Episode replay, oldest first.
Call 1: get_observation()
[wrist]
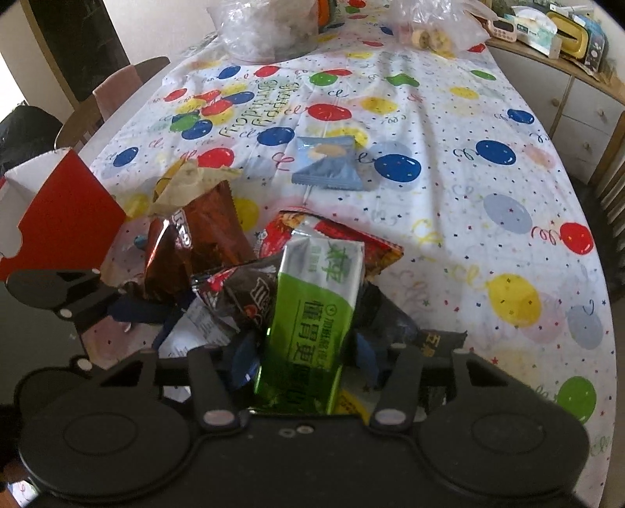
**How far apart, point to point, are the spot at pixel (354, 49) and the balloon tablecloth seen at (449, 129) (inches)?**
11.5 inches

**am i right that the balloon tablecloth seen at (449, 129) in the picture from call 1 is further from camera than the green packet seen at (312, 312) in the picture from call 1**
yep

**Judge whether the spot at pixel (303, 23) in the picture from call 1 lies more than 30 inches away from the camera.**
nope

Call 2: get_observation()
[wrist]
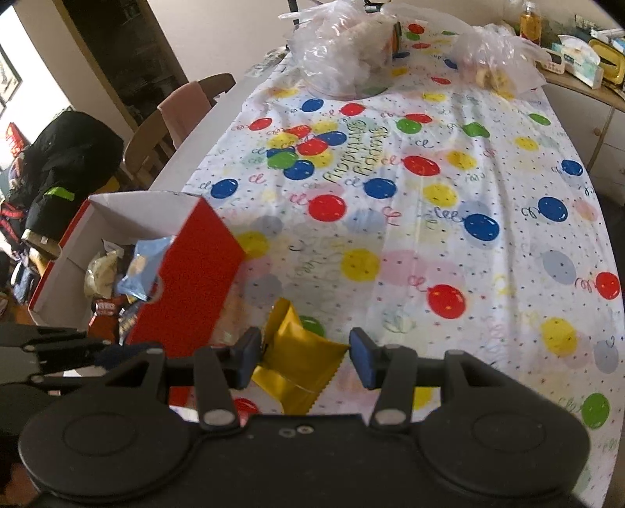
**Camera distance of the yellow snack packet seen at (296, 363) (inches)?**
5.3 inches

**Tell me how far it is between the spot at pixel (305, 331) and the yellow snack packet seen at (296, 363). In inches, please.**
0.6 inches

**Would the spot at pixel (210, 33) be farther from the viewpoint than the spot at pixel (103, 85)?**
nope

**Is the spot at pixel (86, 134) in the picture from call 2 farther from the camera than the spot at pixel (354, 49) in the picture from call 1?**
yep

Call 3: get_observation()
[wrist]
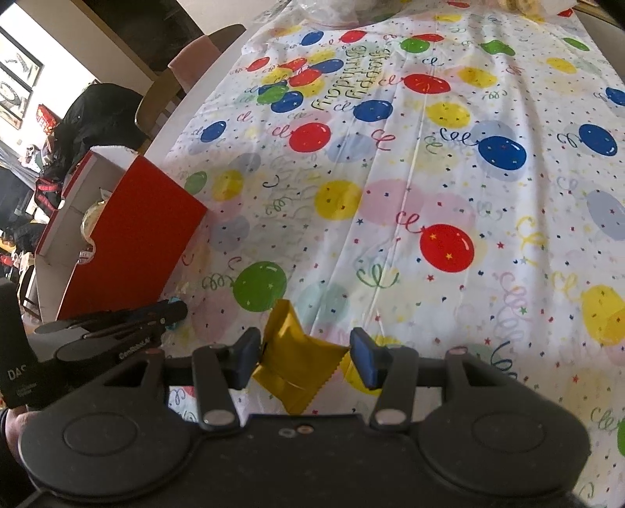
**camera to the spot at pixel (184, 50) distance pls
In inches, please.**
24.1 inches

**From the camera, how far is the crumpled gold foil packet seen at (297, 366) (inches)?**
5.3 inches

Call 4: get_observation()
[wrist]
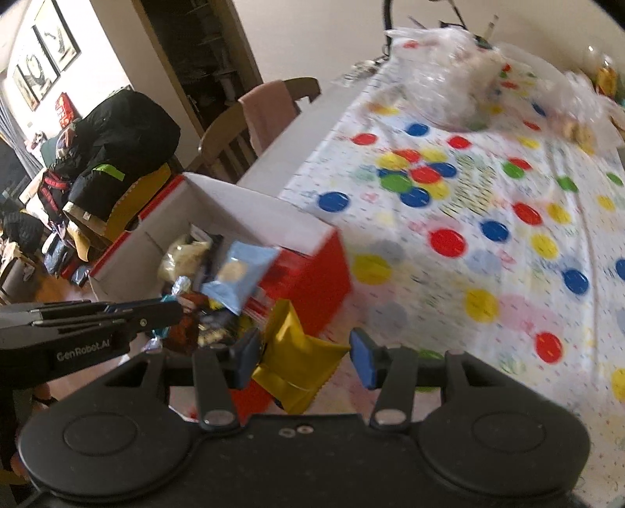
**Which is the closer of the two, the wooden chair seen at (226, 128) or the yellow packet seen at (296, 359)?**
the yellow packet

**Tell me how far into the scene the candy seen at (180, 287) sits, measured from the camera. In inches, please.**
13.2 inches

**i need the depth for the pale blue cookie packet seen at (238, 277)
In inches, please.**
11.9 inches

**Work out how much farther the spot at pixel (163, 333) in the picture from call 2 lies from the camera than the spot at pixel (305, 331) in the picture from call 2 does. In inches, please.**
4.2 inches

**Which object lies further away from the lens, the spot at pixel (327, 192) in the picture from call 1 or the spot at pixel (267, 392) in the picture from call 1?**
the spot at pixel (327, 192) in the picture from call 1

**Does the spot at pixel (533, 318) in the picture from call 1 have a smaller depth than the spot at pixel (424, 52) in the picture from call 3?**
yep

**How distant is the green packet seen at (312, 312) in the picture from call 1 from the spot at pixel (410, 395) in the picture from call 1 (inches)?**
2.8 inches

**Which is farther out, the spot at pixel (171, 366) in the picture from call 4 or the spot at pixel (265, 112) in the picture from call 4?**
the spot at pixel (265, 112) in the picture from call 4

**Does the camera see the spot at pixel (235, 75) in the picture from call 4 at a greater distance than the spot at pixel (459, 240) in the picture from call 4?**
yep

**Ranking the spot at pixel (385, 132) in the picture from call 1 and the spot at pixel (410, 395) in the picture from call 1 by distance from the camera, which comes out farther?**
the spot at pixel (385, 132) in the picture from call 1

